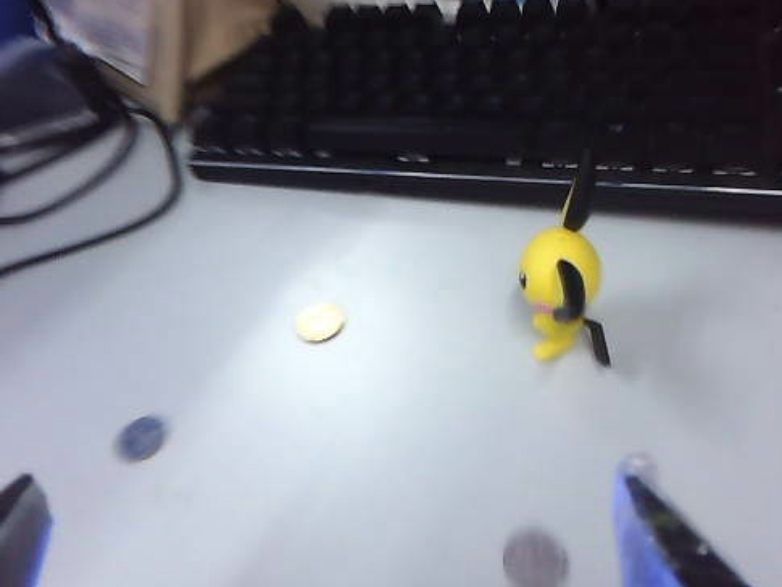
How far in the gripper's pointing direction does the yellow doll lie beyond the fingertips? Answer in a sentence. The fingertips would draw even with the yellow doll after a forward move of 0.129 m.
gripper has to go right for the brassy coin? No.
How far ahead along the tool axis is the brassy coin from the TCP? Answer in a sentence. Only counting the approach direction, the brassy coin is forward of the fingertip plane by 0.174 m.
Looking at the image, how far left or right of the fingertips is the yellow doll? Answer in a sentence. The TCP must translate sideways to align with the yellow doll, by 0.061 m right.
